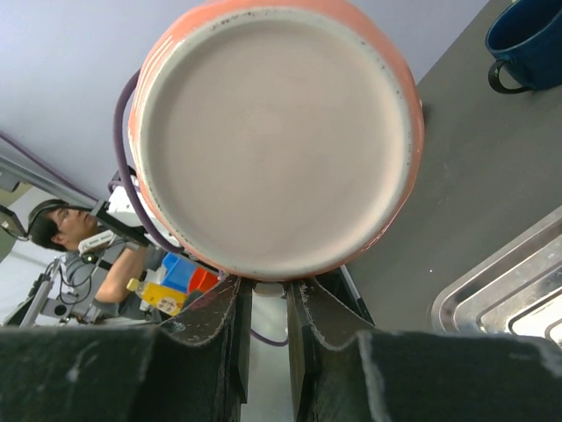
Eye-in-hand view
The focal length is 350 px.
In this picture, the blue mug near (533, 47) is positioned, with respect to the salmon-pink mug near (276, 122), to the right.
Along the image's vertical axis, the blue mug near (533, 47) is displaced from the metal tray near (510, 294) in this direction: up.
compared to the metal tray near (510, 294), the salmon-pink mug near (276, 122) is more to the left in this shot.
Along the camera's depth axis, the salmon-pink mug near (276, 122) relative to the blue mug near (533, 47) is closer.
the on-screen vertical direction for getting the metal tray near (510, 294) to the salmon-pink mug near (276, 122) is up
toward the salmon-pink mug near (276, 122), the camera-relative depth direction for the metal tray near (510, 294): closer
